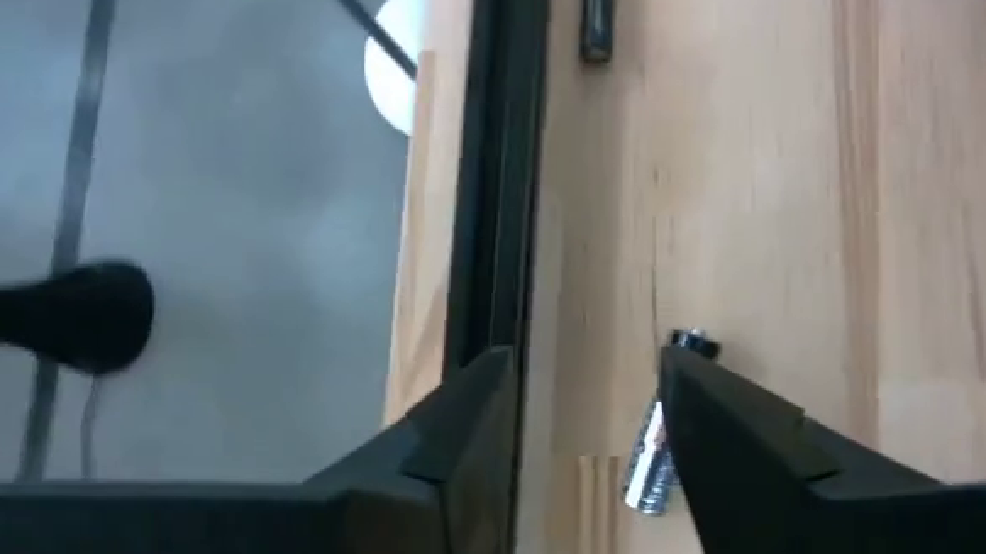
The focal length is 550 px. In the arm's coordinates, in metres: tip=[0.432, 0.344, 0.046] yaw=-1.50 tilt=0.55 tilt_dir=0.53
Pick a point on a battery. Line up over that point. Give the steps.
Battery: pixel (648, 459)
Where the gripper would land: (626, 367)
Error right in the picture ~ 0.005 m
Error up in the picture ~ -0.025 m
Picture right, in the arm's axes = (cos(yaw), sin(yaw)) = (cos(-1.50), sin(-1.50)) = (0.071, -0.997)
Picture up, in the arm's axes = (-sin(yaw), cos(yaw)) = (0.997, 0.071)
Move = error right * picture right + error up * picture up = 0.005 * (0.071, -0.997) + (-0.025) * (0.997, 0.071) = (-0.025, -0.007) m
Goal = tip + move = (0.432, 0.344) + (-0.025, -0.007) = (0.407, 0.337) m
Distance to move = sqrt((-0.025)**2 + (-0.007)**2) = 0.026 m
Lined up before moving (within 0.02 m)? 0.026 >= 0.02, so no
